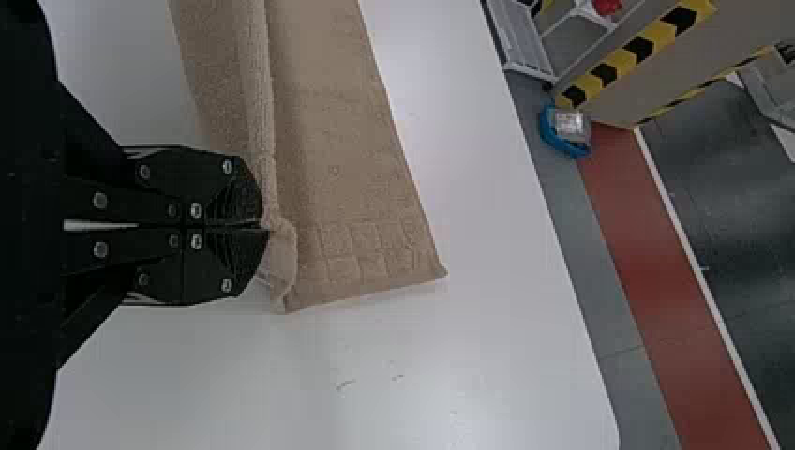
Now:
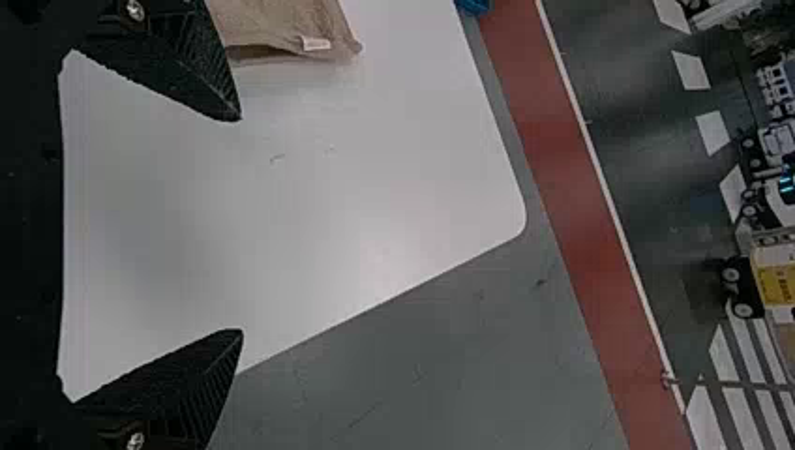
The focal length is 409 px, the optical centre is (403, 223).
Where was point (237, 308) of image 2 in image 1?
out of view
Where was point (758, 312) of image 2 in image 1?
out of view
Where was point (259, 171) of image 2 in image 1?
[323, 406]
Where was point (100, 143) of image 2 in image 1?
[184, 385]
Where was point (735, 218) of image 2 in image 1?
out of view
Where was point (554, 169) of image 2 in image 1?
[662, 320]
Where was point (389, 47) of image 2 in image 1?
[472, 257]
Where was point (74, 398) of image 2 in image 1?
out of view
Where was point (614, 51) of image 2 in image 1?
[733, 191]
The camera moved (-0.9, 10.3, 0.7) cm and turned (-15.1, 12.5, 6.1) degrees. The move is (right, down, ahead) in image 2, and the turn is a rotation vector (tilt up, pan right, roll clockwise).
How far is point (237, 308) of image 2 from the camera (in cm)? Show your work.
In image 1: out of view, so can't triangulate
Estimated depth ≈ 26.7 cm
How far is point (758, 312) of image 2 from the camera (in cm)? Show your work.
In image 1: out of view, so can't triangulate
Estimated depth ≈ 406.5 cm
